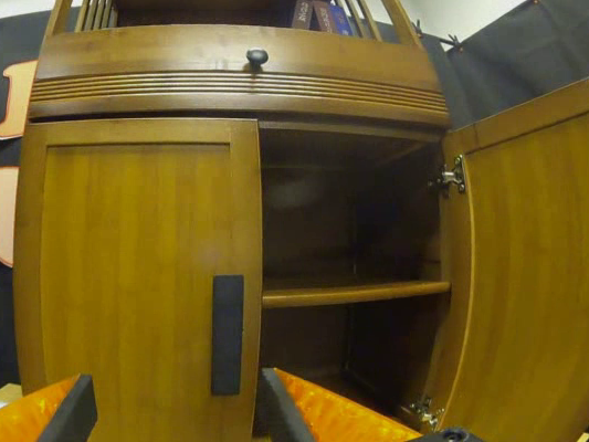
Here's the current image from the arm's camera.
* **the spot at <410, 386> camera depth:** 54.1 cm
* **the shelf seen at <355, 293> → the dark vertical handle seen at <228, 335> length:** 17.7 cm
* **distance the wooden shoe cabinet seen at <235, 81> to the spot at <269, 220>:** 39.8 cm
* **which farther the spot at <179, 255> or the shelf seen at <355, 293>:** the shelf seen at <355, 293>
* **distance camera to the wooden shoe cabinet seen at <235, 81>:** 40.6 cm
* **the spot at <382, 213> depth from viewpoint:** 70.1 cm
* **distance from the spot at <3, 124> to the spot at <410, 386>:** 122.3 cm
